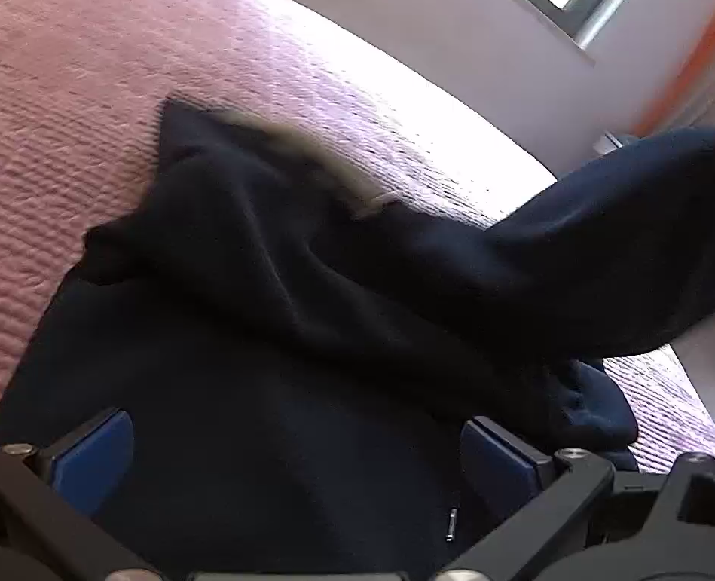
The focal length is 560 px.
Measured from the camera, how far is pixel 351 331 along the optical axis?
0.310 meters

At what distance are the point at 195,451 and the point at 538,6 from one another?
2323 mm

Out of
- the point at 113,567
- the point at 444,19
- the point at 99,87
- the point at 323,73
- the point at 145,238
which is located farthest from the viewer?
the point at 444,19

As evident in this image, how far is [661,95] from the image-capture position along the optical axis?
2.194m

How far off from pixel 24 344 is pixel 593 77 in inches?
95.78

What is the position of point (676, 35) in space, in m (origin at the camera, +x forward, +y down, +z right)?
(2.018, -1.103, 1.440)

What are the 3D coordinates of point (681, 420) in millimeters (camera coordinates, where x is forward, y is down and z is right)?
(699, 182, 468)

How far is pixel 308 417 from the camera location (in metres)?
0.269

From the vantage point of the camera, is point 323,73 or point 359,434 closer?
point 359,434

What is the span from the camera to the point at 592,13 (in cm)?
203.4

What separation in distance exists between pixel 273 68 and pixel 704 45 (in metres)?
2.294

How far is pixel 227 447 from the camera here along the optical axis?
228mm

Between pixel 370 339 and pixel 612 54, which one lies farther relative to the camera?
pixel 612 54

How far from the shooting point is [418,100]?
109.1cm

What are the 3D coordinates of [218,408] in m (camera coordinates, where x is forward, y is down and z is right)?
(0.239, 0.052, -0.061)

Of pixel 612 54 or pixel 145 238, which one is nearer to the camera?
pixel 145 238

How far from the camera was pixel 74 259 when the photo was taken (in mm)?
258

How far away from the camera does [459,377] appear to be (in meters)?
0.332

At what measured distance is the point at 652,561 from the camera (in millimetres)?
63

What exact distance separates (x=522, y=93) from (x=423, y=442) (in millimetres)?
2148

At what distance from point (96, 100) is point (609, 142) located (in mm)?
2273

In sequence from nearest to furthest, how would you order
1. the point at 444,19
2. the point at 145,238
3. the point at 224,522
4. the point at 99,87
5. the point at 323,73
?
the point at 224,522, the point at 145,238, the point at 99,87, the point at 323,73, the point at 444,19

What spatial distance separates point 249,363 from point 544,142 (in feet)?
7.560
